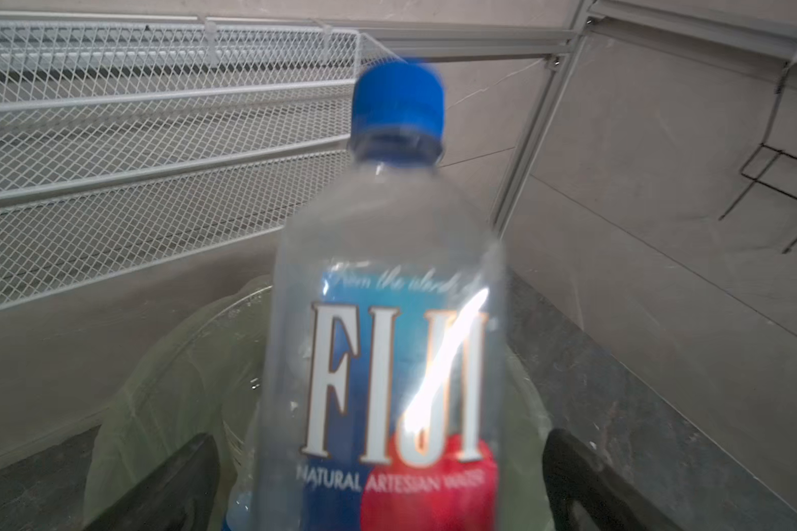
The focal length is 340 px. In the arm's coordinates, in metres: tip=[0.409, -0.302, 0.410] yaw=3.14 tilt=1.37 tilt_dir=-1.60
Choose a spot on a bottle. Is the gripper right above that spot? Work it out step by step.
Bottle: at (386, 366)
Spot straight below the gripper: (382, 457)
Error right in the picture ≈ -0.003 m
Error up in the picture ≈ 0.003 m
Picture right, in the arm's axes = (cos(yaw), sin(yaw)) = (cos(3.14), sin(3.14)) = (-1.000, 0.002)
Picture up, in the arm's axes = (-sin(yaw), cos(yaw)) = (-0.002, -1.000)
Move = error right · picture right + error up · picture up = -0.003 · (-1.000, 0.002) + 0.003 · (-0.002, -1.000) = (0.003, -0.003) m
Target = tip + move = (0.409, -0.302) + (0.003, -0.003) = (0.412, -0.305) m
Distance to move = √(0.003² + (-0.003)²) = 0.004 m
Lined up (within 0.02 m)? 0.004 < 0.02, so yes
